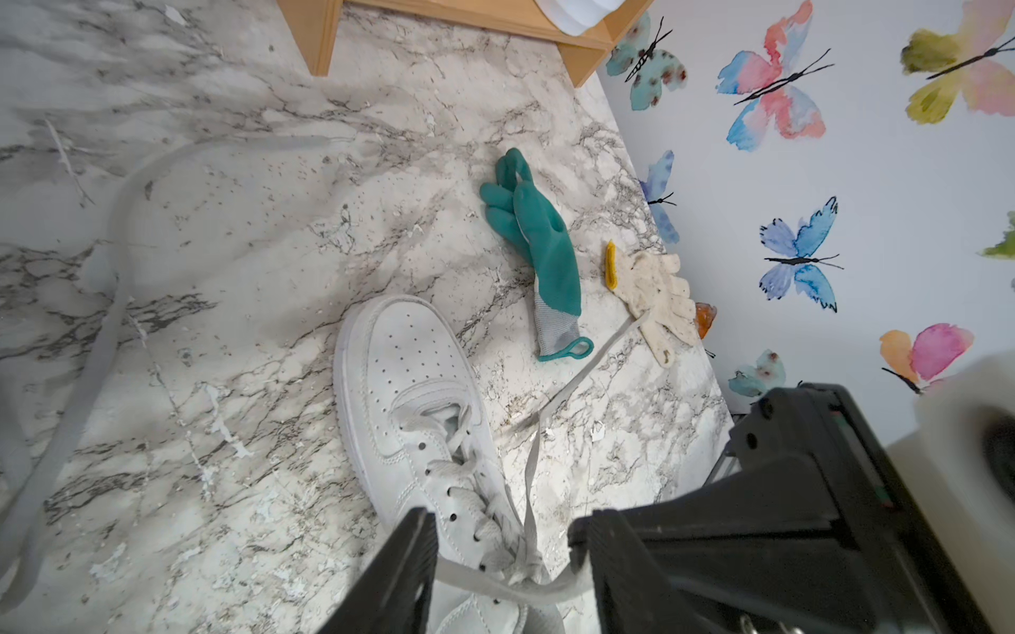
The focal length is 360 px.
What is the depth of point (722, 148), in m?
0.53
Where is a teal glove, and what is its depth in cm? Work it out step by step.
Location: (541, 246)
Opposite edges: (502, 157), (576, 359)
Span in the image = √((576 - 502)² + (359 - 157)²) = 215 px
Physical span ≈ 21.1 cm
Distance from the camera = focal length × physical span / span in the image = 360 × 21.1 / 215 = 35.3 cm
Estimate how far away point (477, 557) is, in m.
0.18
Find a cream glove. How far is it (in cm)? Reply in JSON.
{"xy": [659, 296], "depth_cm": 50.4}
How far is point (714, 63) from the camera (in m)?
0.50
